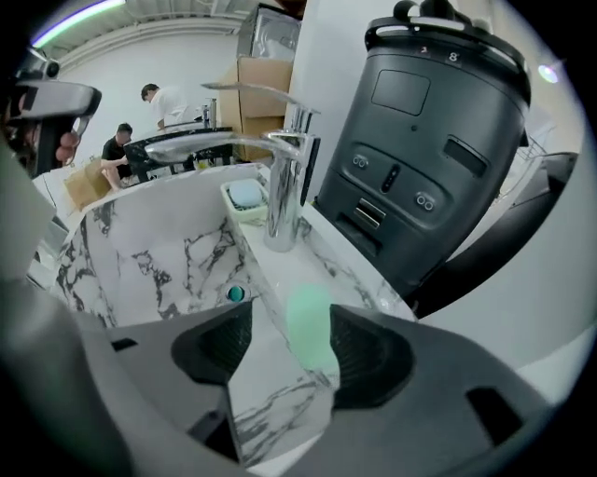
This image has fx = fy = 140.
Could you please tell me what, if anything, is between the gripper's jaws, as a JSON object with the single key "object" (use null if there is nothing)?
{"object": "pale green rounded object"}
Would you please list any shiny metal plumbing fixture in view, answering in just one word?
Faucet
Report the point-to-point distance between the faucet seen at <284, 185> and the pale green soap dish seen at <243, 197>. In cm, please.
Approx. 14.2 centimeters
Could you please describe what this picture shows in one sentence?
A gripper reaches over a white basin with dark marbled veins and a chrome faucet, with a large dark grey machine on the right and two people near cardboard boxes in the background.
